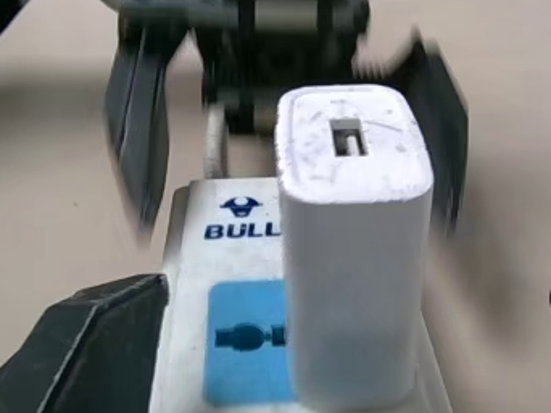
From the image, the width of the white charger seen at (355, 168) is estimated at 0.8 in.
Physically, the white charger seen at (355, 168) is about 2.1 in in length.
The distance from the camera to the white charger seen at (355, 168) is 3.5 in.
